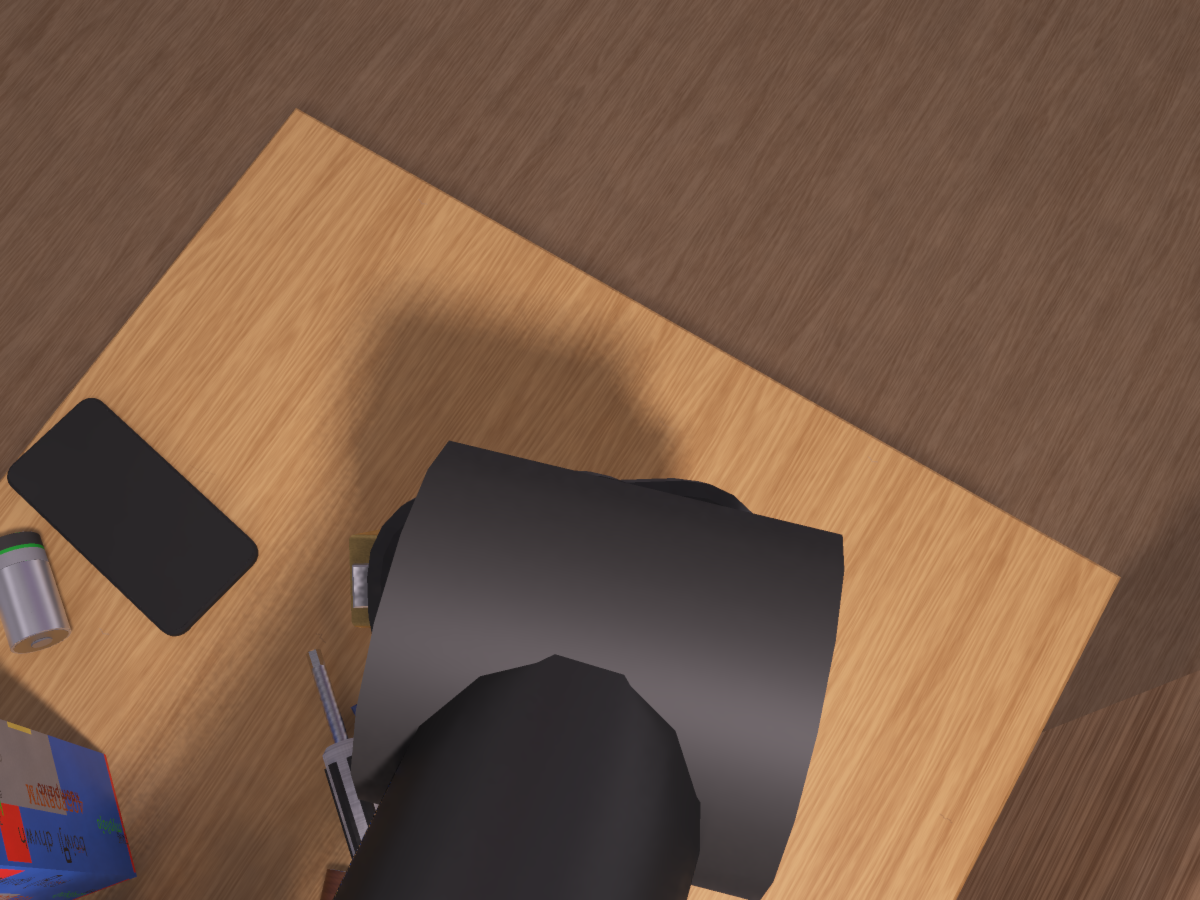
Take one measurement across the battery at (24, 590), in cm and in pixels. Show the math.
Real size ≈ 6.7 cm
Endpoints: (6, 535), (43, 648)
Size in pixels = √((43 − 6)² + (648 − 535)²) = 119 px
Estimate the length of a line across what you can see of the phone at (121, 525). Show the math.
Real size ≈ 7.0 cm
Endpoints: (89, 560), (175, 470)
Size in pixels = √((175 − 89)² + (560 − 470)²) = 124 px
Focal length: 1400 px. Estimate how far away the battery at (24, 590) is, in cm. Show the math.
Depth = focal length × real size / size in pixels = 1400 × 6.7 / 119 = 78.8 cm
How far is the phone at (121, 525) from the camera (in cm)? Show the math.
Depth = focal length × real size / size in pixels = 1400 × 7.0 / 124 = 79.0 cm
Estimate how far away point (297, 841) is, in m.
0.765
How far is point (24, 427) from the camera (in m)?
1.838
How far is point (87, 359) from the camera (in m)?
1.869
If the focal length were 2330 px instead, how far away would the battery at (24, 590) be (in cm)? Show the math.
Depth = focal length × real size / size in pixels = 2330 × 6.7 / 119 = 131.2 cm
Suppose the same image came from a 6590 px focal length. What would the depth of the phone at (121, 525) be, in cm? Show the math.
Depth = focal length × real size / size in pixels = 6590 × 7.0 / 124 = 372.0 cm
